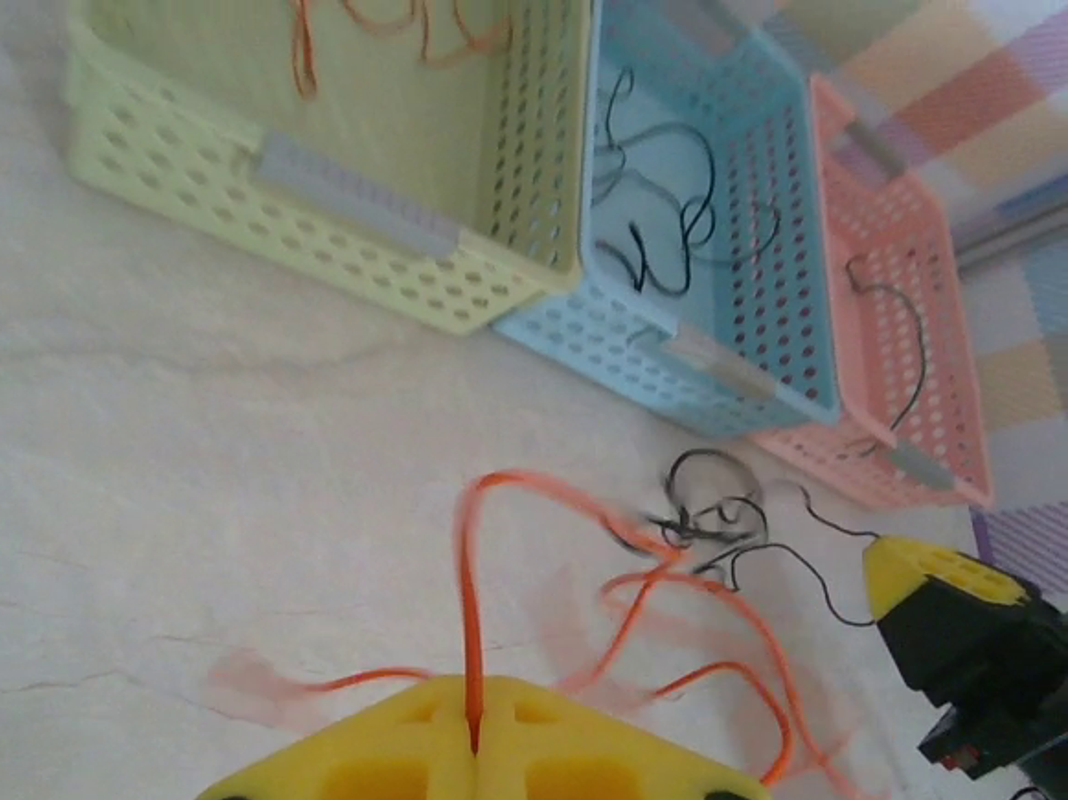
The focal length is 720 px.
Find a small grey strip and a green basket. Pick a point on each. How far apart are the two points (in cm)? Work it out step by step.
Small grey strip: pixel (326, 184), depth ≈ 25.1 cm
Green basket: pixel (399, 219), depth ≈ 26.7 cm
Difference across the image ≈ 2.5 cm
Depth difference = 26.7 − 25.1 = 1.6 cm
Straight-line distance = √(difference across the image² + depth difference²) = √(2.5² + 1.6²) = 3.0 cm
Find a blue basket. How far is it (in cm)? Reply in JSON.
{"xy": [730, 357], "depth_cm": 36.5}
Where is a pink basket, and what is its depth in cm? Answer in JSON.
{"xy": [886, 228], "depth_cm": 65.2}
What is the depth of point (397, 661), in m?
0.308
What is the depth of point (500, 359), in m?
0.389
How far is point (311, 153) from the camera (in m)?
0.249
